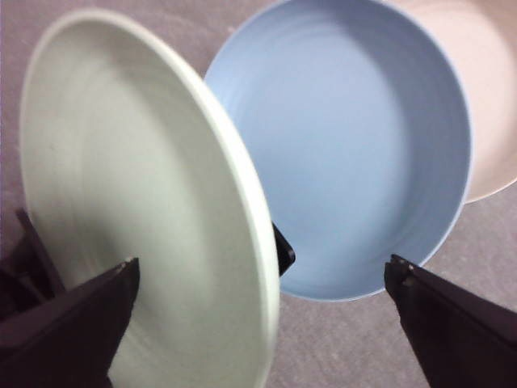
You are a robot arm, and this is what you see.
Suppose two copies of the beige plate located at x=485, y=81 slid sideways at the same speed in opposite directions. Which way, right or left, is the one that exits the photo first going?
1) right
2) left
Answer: 1) right
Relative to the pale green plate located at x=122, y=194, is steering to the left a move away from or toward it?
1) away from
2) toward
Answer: 2) toward
